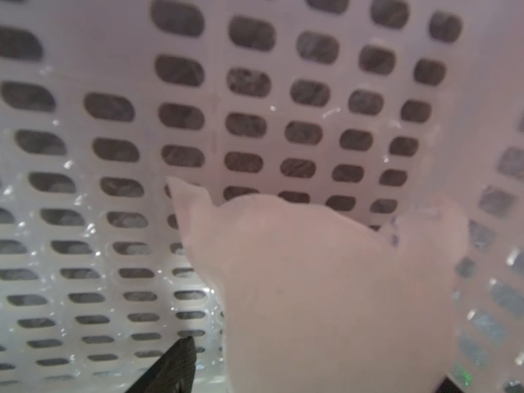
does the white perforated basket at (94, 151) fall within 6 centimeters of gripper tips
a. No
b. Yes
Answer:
a
